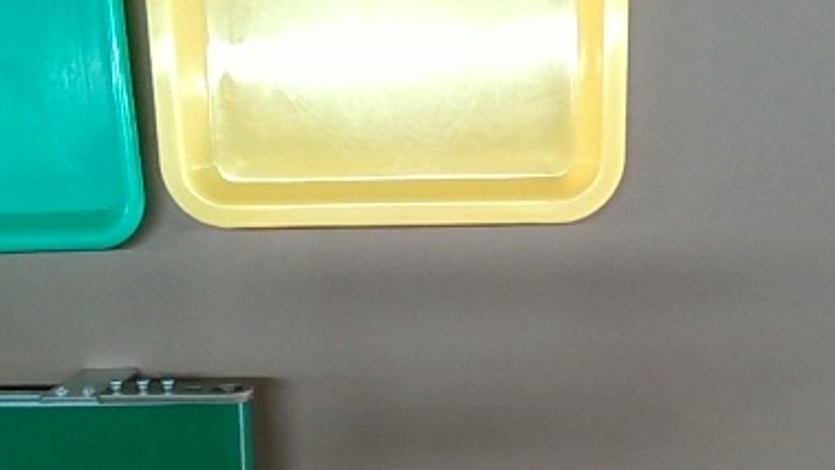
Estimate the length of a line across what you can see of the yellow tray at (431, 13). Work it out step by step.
Actual size ≈ 26.4 cm
Edge pixels: (148, 13), (626, 13)
Size in the image = 626 - 148 = 478 px
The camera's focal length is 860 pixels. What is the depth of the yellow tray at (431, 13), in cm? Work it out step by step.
Distance from the camera = focal length * actual size / size in the image = 860 * 26.4 / 478 = 47.5 cm
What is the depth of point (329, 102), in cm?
50.1
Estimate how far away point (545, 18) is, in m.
0.492
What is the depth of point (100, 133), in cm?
50.2
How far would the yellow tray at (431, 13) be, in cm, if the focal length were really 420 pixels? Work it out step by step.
Distance from the camera = focal length * actual size / size in the image = 420 * 26.4 / 478 = 23.2 cm
